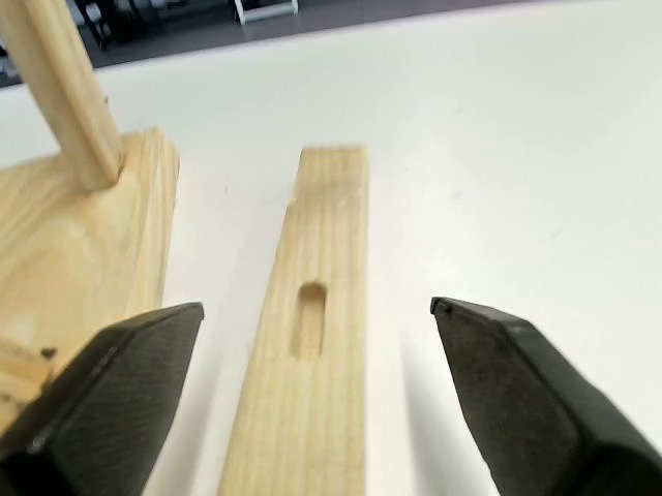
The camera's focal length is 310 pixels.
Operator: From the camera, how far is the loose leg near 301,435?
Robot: 9 cm
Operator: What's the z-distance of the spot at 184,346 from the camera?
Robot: 9 cm
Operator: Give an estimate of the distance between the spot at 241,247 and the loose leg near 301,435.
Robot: 10 cm
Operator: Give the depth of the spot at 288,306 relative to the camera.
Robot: 11 cm
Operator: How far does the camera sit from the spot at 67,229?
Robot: 15 cm
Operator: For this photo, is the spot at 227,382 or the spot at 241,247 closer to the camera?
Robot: The spot at 227,382
